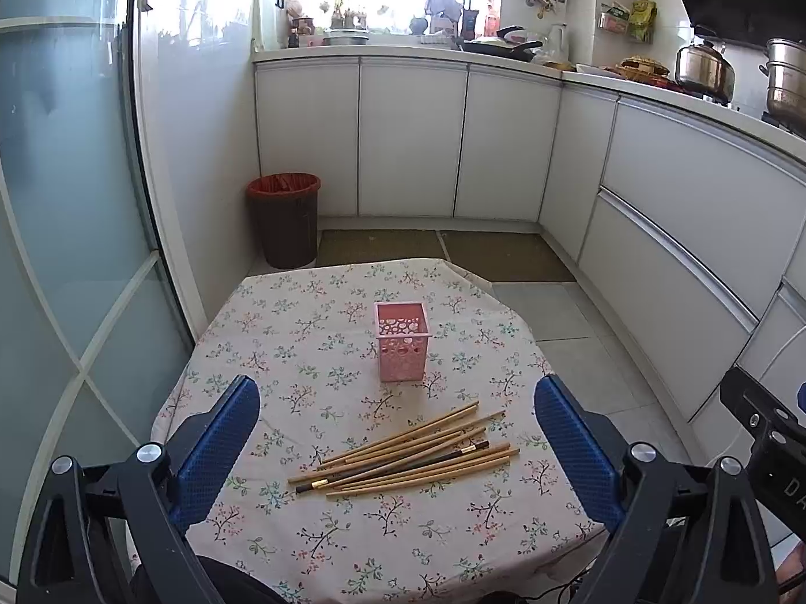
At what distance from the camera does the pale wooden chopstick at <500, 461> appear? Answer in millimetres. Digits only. 413
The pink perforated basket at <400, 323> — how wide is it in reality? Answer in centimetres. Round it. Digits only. 7
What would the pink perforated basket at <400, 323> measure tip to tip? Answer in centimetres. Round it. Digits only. 12
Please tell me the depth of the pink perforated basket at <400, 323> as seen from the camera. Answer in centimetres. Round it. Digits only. 54
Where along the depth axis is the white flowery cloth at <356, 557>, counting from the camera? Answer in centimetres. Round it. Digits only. 30
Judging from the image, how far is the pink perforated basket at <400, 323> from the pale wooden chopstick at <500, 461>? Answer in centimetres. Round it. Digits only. 25
